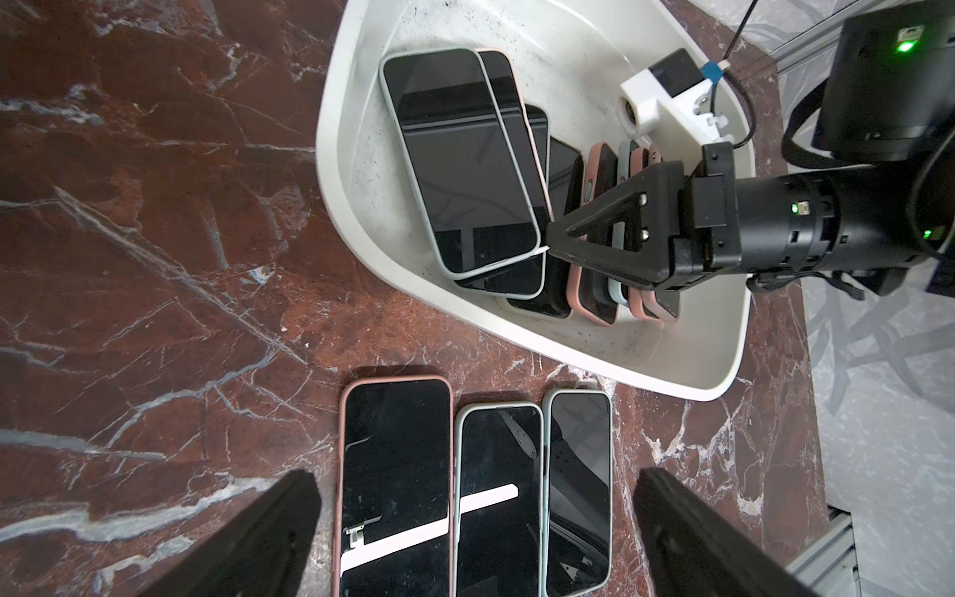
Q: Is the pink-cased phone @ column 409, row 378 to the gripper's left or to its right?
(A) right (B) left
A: B
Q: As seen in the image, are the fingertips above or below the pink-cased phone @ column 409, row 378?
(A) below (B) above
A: A
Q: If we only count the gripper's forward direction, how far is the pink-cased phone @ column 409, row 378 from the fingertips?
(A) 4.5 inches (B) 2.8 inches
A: A
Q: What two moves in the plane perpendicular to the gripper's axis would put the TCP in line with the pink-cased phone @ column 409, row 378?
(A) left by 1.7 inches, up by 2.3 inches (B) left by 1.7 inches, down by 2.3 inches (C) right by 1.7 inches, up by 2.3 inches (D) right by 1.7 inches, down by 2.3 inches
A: B
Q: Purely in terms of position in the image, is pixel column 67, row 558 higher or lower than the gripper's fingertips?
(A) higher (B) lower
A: B
